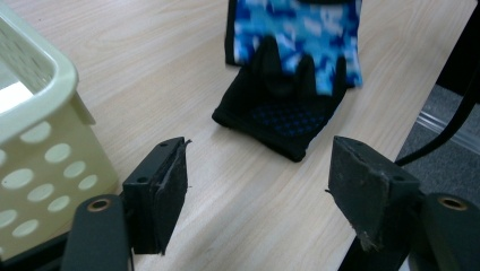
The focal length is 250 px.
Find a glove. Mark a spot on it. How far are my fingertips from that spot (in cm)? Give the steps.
Where the fingertips would meet: pixel (261, 151), depth ≈ 11.4 cm
Glove: pixel (272, 106), depth ≈ 18.1 cm
Forward = object depth - fingertip depth = 18.1 - 11.4 = 6.7 cm
Right of the fingertips ≈ 1.4 cm
Down from the fingertips ≈ -2.9 cm
Total distance = √(forward² + right² + down²) = √(6.7² + 1.4² + (-2.9)²) = 7.4 cm
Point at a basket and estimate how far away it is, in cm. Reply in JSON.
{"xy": [57, 172], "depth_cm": 10.3}
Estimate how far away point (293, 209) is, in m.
0.15
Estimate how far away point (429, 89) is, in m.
0.22
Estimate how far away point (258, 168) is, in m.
0.16
